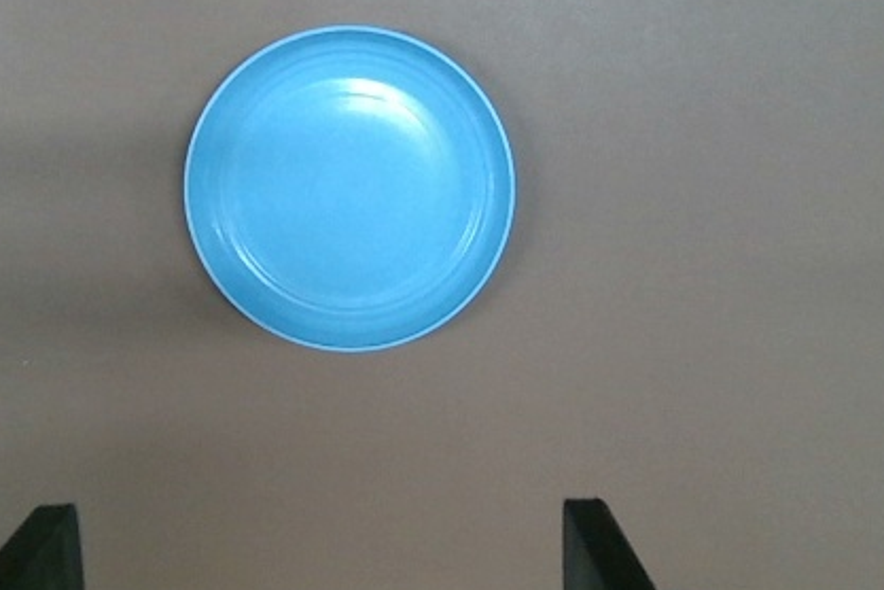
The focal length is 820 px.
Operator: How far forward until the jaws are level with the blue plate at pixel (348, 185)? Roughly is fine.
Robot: About 14 inches.
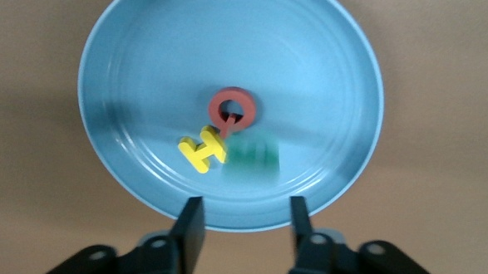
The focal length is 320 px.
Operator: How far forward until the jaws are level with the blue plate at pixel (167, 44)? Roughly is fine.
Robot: About 2 inches.
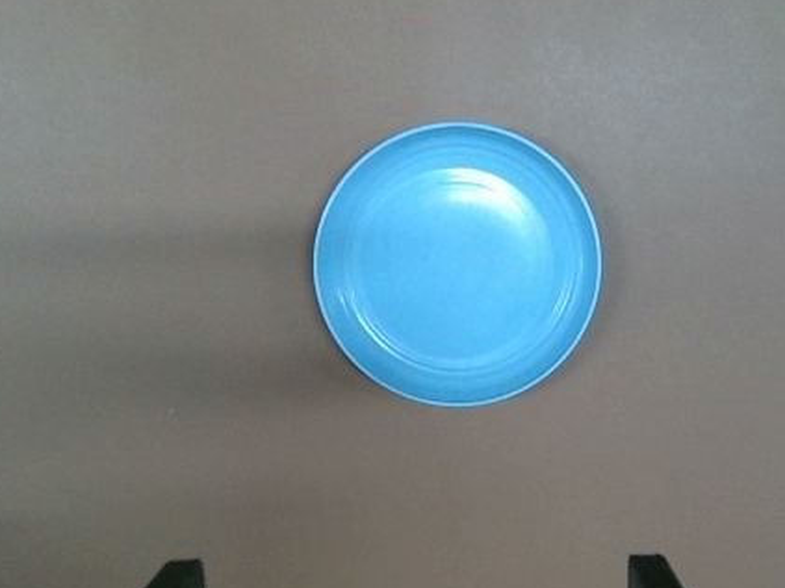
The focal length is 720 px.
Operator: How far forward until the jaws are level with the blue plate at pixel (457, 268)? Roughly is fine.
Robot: About 14 inches.
